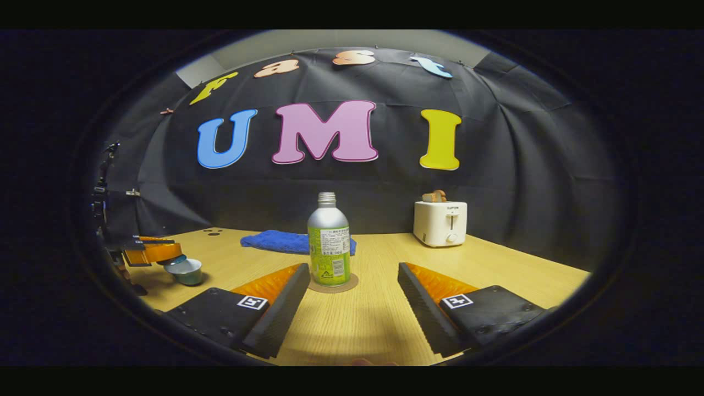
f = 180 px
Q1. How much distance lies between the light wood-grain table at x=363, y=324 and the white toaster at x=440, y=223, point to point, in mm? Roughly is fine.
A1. 381 millimeters.

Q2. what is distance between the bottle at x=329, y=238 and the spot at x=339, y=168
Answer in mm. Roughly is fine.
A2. 383 millimeters.

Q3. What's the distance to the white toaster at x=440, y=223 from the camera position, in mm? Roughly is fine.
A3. 450 millimeters.

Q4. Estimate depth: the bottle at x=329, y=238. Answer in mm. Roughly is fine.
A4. 250 millimeters.

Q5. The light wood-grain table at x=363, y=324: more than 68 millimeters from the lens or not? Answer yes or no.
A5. Yes.

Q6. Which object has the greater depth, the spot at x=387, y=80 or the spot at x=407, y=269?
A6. The spot at x=387, y=80.

